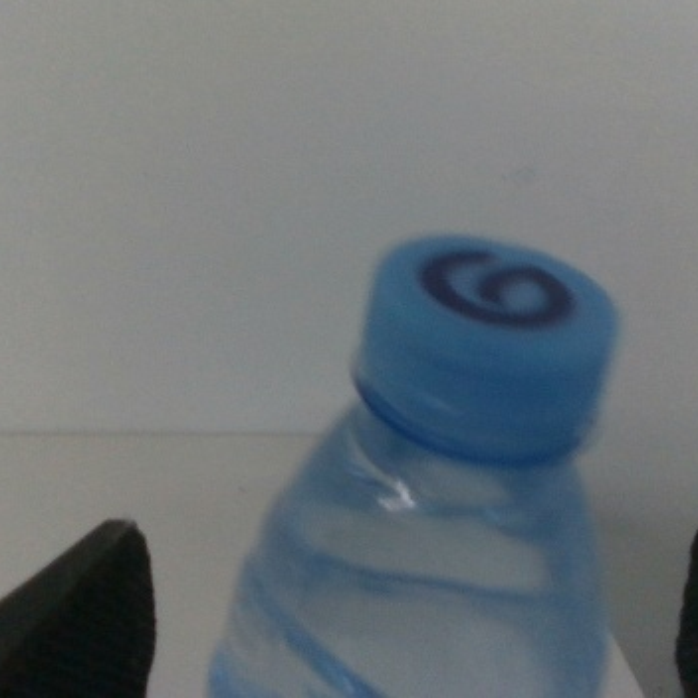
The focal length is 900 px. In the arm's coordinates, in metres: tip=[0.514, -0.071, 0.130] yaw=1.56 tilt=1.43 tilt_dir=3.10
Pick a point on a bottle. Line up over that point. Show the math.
Bottle: at (478, 351)
Going straight down, the gripper lands: below the picture
Offset right in the picture ≈ 0.047 m
Offset up in the picture ≈ 0.210 m
Picture right, in the arm's axes = (cos(yaw), sin(yaw)) = (cos(1.56), sin(1.56)) = (0.011, 1.000)
Picture up, in the arm's axes = (-sin(yaw), cos(yaw)) = (-1.000, 0.011)
Move = offset right * picture right + offset up * picture up = 0.047 * (0.011, 1.000) + 0.210 * (-1.000, 0.011) = (-0.209, 0.049) m
New position = tip + move = (0.514, -0.071) + (-0.209, 0.049) = (0.305, -0.022) m
Distance to move = sqrt((-0.209)^2 + 0.049^2) = 0.215 m
Lined up before moving (within 0.02 m)? 0.215 >= 0.02, so no
